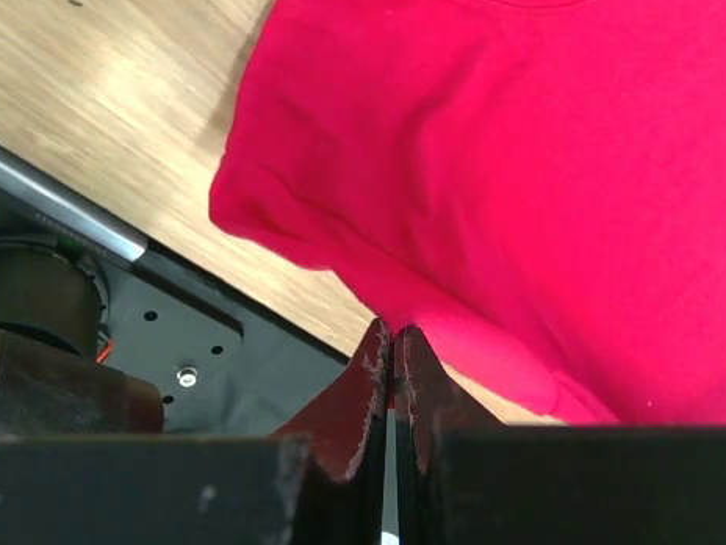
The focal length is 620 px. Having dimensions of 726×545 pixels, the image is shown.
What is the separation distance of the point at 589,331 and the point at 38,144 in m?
0.345

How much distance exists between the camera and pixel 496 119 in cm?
30.5

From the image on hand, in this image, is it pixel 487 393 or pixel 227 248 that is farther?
pixel 487 393

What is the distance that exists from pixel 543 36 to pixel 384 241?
0.423 feet

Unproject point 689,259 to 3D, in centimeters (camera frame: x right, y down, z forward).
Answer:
(22.7, -0.9, 40.9)

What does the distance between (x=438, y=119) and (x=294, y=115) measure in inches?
2.74

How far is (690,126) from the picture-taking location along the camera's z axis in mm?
341

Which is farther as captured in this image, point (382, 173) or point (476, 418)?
point (382, 173)

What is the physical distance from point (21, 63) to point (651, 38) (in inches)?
11.29

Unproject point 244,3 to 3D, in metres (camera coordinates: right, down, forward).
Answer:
(-0.047, -0.107, 0.247)

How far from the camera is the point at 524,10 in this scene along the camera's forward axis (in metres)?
0.276

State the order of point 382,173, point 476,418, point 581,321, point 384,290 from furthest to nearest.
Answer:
point 581,321, point 384,290, point 382,173, point 476,418

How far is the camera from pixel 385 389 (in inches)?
4.14

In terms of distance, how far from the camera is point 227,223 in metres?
0.284

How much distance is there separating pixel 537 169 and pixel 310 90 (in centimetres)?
13.4

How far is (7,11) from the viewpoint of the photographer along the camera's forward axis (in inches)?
8.99

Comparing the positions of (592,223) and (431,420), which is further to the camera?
(592,223)

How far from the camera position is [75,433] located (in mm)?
180

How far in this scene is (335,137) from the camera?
0.288m

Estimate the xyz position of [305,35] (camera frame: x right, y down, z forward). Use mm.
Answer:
(-24, -100, 259)

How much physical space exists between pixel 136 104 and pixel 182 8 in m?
0.043

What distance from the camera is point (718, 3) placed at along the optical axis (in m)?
0.299

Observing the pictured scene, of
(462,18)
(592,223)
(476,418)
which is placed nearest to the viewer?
(476,418)
